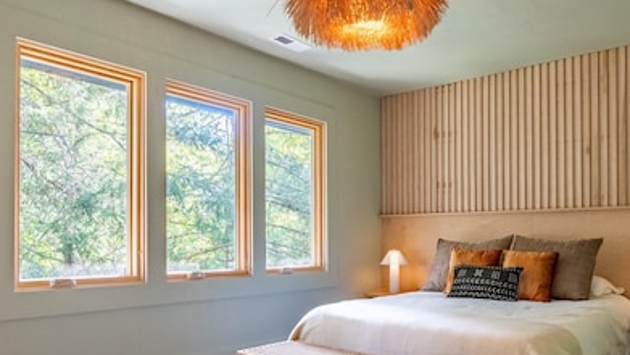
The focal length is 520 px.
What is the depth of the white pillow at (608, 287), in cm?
398.8
